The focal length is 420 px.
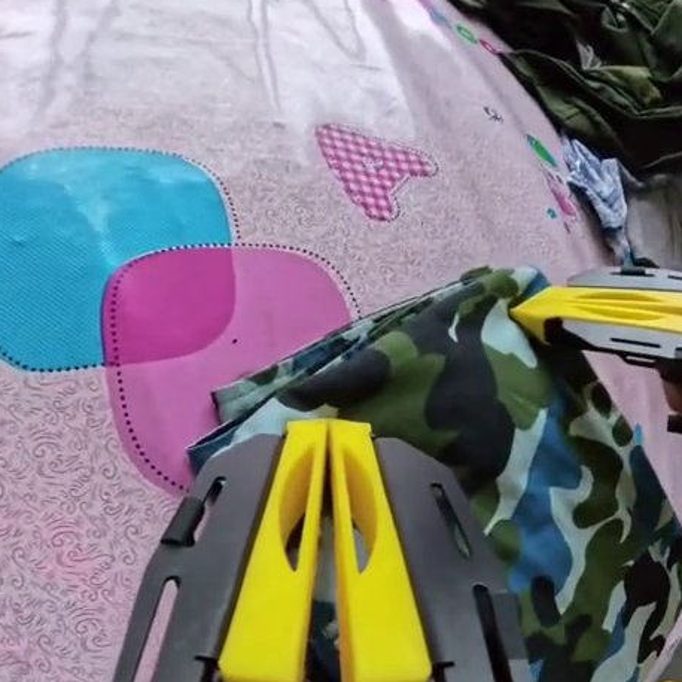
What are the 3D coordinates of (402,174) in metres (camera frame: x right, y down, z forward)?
(0.055, -0.149, 0.363)

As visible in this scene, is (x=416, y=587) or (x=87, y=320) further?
(x=87, y=320)

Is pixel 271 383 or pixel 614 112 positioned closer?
pixel 271 383

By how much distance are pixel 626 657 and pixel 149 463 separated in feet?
1.313

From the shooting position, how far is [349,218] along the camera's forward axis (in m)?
0.311

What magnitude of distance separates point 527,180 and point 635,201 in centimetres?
36.1

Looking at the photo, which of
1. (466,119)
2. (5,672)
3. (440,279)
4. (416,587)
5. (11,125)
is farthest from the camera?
(466,119)

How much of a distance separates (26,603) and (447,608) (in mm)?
196

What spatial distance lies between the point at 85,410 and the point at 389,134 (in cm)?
34.5

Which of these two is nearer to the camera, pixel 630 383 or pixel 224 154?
pixel 224 154

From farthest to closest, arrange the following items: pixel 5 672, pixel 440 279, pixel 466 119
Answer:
pixel 466 119
pixel 440 279
pixel 5 672

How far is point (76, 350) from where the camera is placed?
0.619ft

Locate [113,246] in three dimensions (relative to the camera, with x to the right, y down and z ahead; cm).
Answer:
(-12.7, -5.9, 21.7)

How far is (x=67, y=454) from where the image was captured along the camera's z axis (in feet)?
0.558

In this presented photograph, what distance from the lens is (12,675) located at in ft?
0.375

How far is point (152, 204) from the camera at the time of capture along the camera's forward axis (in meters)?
0.238

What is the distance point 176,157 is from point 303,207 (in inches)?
3.66

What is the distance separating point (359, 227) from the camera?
0.313 metres

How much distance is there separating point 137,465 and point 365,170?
0.283m

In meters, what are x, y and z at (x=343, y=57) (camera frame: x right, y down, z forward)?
(0.007, -0.302, 0.398)

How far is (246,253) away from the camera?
258mm

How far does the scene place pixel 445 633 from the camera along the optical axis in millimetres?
60

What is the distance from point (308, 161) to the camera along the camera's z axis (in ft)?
1.024
